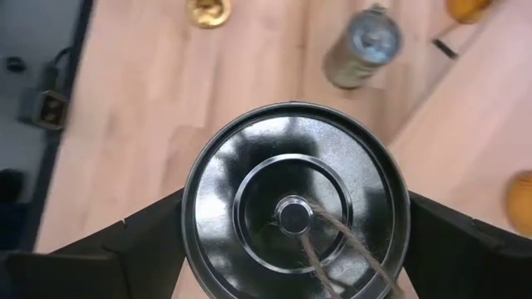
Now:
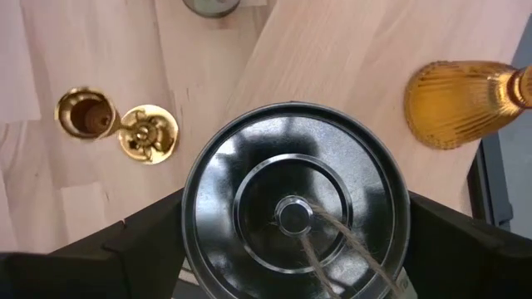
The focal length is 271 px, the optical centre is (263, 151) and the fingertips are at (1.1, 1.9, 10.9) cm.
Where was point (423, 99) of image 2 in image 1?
[520, 196]
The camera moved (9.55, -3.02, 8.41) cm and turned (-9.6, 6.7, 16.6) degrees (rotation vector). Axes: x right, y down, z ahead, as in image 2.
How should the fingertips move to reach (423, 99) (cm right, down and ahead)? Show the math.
In image 1: (520, 196)
Lens distortion: too large to triangulate
Depth ≈ 19.6 cm
Right of the camera = (x - centre x) * depth / focal length = (423 - 263) * 19.6 / 271 = 11.6 cm
Down from the camera = (y - centre y) * depth / focal length = (99 - 151) * 19.6 / 271 = -3.8 cm
Offset = (right, down, depth) - fingertips = (11.6, -3.8, 19.6) - (1.1, 1.9, 10.9) = (10.5, -5.7, 8.7) cm
If I closed now, would that point be between the fingertips? no
